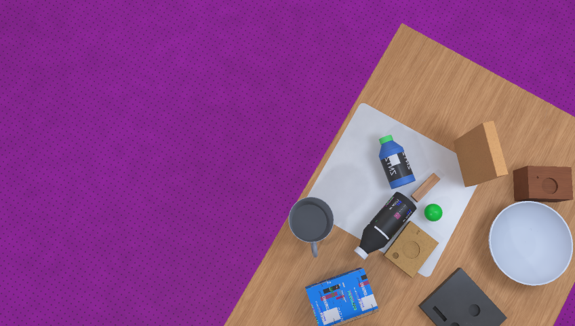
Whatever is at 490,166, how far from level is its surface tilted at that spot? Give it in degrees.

Approximately 89 deg

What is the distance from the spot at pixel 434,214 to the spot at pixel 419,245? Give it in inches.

Approximately 3 inches

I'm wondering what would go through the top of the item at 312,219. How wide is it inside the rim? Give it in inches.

Approximately 4 inches

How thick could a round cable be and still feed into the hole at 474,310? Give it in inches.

Approximately 1 inch

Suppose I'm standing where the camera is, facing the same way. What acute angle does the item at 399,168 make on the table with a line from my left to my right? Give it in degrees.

Approximately 71 deg

